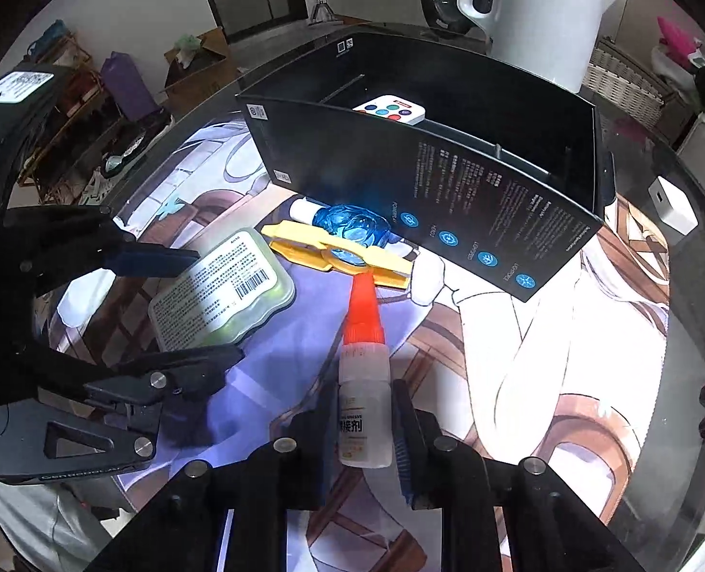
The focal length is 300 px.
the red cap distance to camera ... 12.5 cm
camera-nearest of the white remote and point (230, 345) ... point (230, 345)
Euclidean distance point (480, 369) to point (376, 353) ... 5.4 cm
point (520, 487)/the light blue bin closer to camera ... not in frame
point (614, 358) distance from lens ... 11.6 cm
